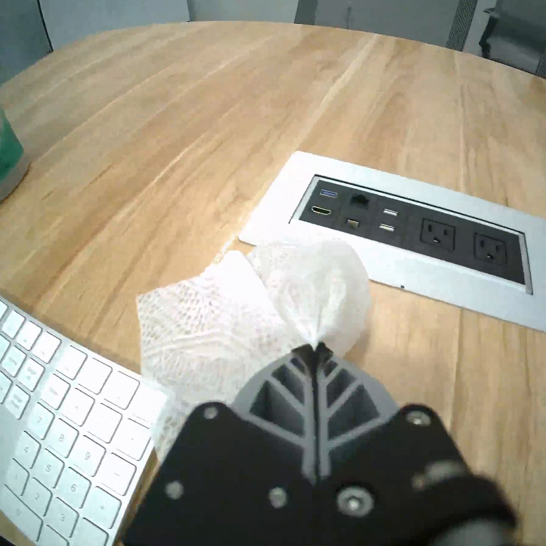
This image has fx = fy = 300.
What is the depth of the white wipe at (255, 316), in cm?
15.7
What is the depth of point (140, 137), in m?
0.29
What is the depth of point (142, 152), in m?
0.27
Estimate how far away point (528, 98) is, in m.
0.42
